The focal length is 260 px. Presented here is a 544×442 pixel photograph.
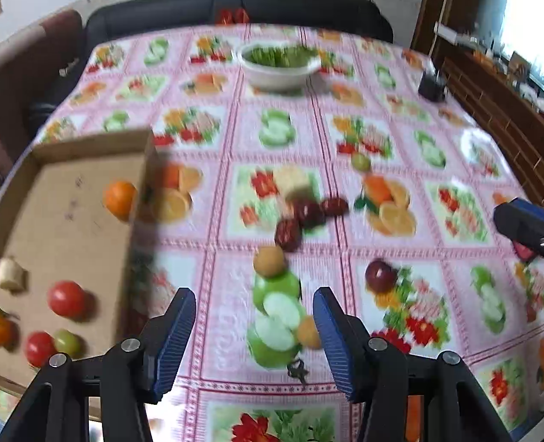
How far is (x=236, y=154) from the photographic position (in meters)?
0.31

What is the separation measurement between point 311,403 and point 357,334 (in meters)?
0.12

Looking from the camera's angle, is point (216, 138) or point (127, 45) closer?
point (216, 138)

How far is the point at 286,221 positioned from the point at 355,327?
0.511ft

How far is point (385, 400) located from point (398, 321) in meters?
0.18

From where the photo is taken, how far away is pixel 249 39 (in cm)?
45.9

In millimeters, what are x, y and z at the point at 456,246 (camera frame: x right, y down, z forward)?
(220, 29, 256)

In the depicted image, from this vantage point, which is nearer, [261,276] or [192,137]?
[261,276]

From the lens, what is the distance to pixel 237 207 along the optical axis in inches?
10.35

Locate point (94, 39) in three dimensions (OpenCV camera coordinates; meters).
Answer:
(-1.018, -1.085, 1.010)

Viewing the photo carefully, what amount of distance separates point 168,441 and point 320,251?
20.8cm

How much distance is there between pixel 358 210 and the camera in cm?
27.3

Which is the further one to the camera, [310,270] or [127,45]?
[127,45]

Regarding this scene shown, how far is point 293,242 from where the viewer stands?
23.1cm

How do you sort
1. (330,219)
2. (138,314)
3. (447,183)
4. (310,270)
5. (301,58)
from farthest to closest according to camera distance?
(301,58) > (447,183) > (330,219) > (310,270) > (138,314)

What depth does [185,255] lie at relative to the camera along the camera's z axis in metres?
0.23

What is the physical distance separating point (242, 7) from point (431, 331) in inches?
60.45

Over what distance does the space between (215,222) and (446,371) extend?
225 millimetres

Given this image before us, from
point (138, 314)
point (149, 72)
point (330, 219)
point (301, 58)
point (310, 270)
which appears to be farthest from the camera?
point (149, 72)

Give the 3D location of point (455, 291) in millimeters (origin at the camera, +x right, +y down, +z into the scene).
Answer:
(195, 72, 221)

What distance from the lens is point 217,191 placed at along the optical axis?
0.27 m

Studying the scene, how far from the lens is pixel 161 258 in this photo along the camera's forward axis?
22.2 cm

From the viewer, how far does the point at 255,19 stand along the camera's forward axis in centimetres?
111.0
